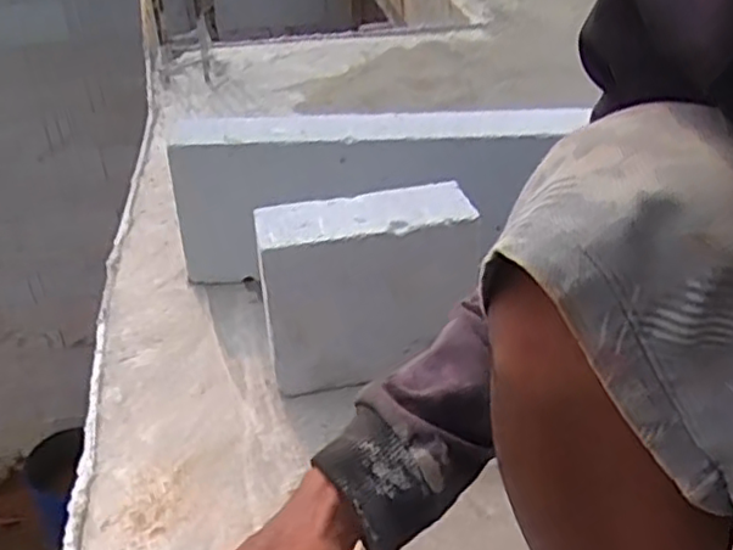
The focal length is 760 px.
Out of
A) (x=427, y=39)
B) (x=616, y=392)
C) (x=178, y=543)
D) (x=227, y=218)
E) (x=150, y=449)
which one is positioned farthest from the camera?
(x=427, y=39)

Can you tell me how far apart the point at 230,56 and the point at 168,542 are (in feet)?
3.755

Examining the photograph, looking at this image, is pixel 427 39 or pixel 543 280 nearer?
pixel 543 280

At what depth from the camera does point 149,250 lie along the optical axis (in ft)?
3.387

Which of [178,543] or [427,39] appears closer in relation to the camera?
[178,543]

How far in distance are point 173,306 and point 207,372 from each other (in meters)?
0.131

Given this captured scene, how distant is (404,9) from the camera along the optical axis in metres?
2.363

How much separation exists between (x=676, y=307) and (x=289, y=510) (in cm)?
23.4

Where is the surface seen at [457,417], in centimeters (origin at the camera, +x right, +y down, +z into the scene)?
(4.8, 7.6, 40.2)

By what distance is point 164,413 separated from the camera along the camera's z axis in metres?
0.798

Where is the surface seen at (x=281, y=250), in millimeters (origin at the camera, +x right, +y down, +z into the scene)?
(-78, -23, 694)

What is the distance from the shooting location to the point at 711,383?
24.1cm

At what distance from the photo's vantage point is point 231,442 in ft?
2.510

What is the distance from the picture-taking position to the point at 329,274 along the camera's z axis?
73.7 cm

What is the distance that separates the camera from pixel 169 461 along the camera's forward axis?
0.748 meters

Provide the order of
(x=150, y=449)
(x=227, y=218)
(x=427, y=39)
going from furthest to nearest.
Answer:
(x=427, y=39) > (x=227, y=218) > (x=150, y=449)

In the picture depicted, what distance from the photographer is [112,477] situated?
2.401 feet

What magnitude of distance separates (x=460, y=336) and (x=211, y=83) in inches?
47.32

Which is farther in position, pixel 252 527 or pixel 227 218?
pixel 227 218

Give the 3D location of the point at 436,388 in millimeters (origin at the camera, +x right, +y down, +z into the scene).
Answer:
(39, 63, 417)

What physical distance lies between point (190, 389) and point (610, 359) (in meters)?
0.656

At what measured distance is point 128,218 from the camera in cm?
109.5

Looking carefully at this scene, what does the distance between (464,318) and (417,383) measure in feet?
0.161
